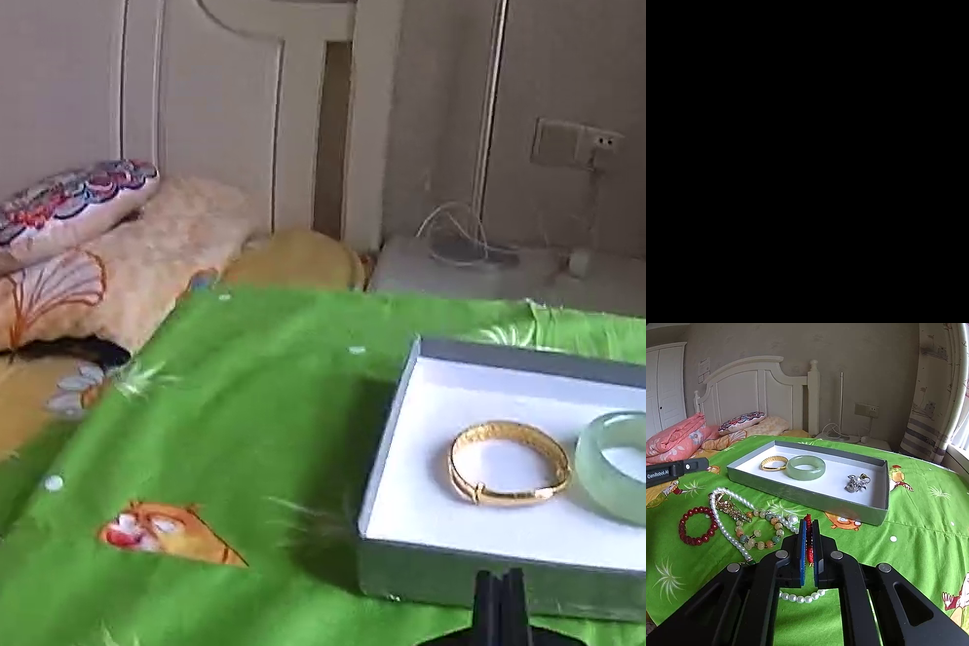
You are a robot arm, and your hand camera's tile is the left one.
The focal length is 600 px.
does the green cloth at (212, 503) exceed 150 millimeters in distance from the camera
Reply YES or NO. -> YES
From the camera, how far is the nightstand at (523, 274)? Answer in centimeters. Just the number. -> 94.5
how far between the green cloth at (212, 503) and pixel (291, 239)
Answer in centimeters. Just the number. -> 83.0
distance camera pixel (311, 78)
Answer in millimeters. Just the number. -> 1023
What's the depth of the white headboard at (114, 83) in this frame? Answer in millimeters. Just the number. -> 1083
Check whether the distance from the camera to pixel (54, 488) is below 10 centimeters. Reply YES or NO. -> NO
